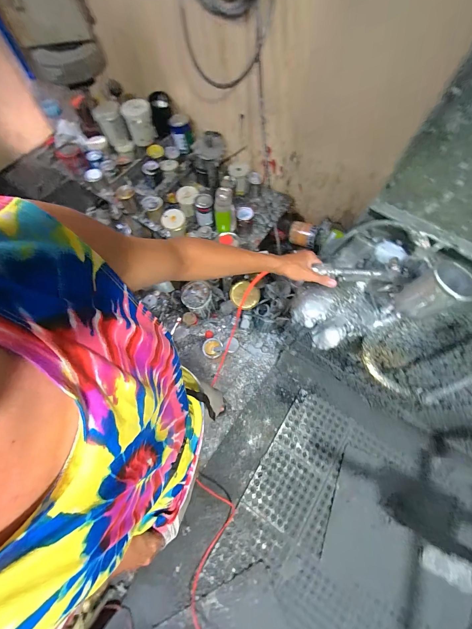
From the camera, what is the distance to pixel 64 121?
118.5 cm

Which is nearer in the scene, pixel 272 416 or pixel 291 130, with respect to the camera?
pixel 291 130

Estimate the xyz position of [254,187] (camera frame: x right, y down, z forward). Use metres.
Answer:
(0.088, -0.603, 1.172)

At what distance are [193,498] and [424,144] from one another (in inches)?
59.20

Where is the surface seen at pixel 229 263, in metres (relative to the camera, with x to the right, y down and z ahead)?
(-0.012, -0.101, 0.492)

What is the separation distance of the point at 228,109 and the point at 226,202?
1.476ft

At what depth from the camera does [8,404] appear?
0.497 ft

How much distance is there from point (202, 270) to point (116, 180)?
0.984 m

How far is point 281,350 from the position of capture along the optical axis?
1.485 meters

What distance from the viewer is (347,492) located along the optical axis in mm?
1244

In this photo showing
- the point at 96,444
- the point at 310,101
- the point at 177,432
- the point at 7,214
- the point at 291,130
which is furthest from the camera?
the point at 291,130

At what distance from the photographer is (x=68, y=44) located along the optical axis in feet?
2.890

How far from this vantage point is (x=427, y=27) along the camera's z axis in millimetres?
658

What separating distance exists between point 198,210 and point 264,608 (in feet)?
5.558

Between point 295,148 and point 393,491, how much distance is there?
5.424 feet

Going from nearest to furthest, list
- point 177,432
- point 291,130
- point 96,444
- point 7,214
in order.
point 7,214
point 96,444
point 177,432
point 291,130

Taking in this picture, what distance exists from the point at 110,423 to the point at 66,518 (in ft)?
0.230

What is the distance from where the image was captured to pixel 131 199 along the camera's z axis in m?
1.057

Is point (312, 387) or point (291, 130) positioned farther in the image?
point (312, 387)

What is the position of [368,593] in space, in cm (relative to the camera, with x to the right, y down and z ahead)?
(56.4, 118.6, 108.1)

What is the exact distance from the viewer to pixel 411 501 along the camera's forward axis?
1221 millimetres

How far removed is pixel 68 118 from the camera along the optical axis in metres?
1.184
